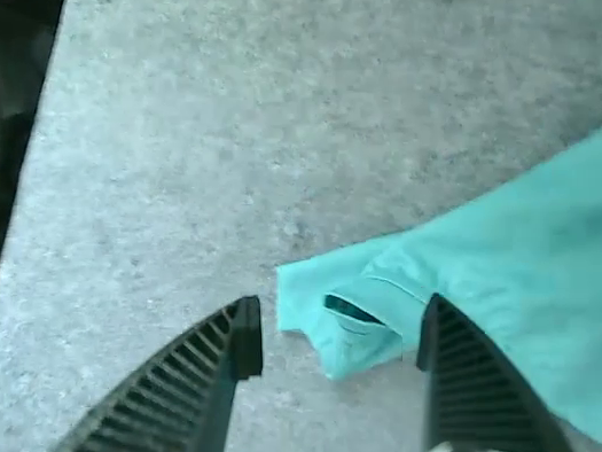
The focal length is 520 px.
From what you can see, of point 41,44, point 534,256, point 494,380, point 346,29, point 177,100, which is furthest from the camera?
point 41,44

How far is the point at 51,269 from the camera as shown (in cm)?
38.5

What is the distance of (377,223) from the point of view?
29.4 centimetres

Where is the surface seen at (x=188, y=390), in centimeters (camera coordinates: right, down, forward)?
(-2.1, 3.1, 9.8)

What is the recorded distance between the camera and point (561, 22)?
27.4 cm

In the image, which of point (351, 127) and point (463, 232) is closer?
point (463, 232)

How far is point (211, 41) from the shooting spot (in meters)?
0.363

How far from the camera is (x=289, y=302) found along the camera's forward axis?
0.299 metres

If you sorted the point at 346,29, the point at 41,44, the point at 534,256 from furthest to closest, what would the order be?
the point at 41,44 > the point at 346,29 > the point at 534,256

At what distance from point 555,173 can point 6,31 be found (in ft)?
1.611

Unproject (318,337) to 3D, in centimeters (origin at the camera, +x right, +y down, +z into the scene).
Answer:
(0.9, 6.2, 28.7)

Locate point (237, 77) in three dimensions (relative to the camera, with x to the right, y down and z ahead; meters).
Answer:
(-0.043, -0.100, 0.349)

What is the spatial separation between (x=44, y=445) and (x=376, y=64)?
340 mm

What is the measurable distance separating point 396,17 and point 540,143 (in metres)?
0.113

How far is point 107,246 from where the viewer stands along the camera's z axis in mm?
368

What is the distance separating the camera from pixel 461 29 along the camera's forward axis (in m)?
0.294

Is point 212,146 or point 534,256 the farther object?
point 212,146

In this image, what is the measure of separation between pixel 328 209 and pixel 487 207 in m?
0.096

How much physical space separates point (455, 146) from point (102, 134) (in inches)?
10.12

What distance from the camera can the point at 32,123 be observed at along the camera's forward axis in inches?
17.96

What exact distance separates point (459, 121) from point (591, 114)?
0.062 m

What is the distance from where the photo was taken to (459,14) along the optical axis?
0.296 m

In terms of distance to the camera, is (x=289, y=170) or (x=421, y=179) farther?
(x=289, y=170)
